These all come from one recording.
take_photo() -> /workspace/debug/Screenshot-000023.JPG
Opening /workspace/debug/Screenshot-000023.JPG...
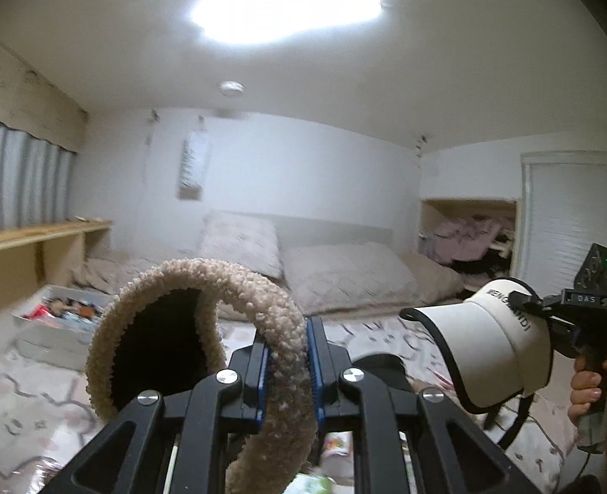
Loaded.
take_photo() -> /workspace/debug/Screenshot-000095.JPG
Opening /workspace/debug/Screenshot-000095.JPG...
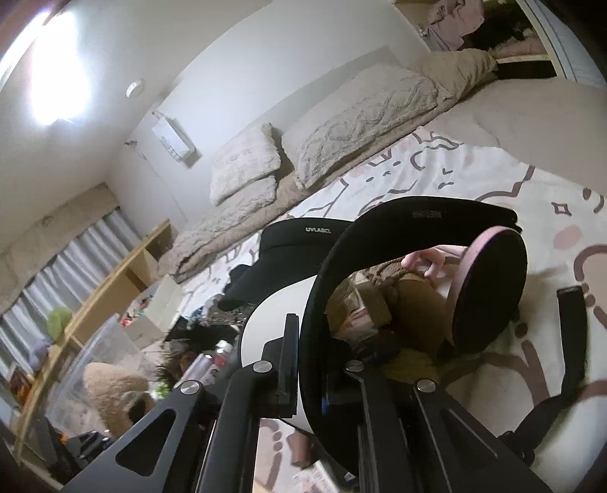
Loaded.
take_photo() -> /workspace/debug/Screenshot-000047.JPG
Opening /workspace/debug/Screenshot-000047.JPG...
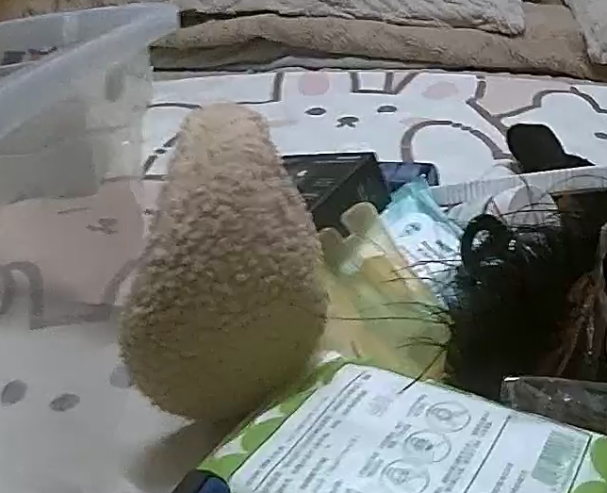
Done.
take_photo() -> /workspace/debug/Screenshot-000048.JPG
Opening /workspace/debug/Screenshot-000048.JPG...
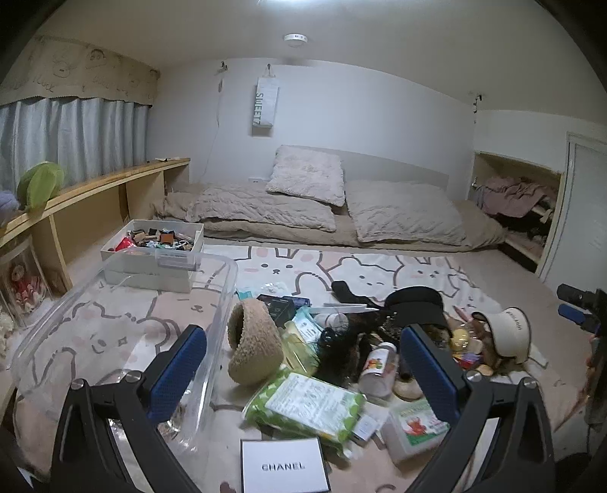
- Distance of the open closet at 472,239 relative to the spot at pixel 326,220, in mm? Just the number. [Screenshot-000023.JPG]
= 906
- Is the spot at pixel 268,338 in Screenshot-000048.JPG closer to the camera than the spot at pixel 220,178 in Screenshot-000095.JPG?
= yes
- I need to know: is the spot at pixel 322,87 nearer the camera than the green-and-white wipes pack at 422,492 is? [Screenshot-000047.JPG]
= no
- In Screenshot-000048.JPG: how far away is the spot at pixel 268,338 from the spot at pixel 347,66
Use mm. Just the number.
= 1473
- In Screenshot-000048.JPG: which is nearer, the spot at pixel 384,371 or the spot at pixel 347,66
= spot at pixel 384,371
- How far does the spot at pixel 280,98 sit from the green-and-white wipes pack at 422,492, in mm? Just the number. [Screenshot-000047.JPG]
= 634
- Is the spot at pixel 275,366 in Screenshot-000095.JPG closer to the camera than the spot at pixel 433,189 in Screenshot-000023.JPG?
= yes
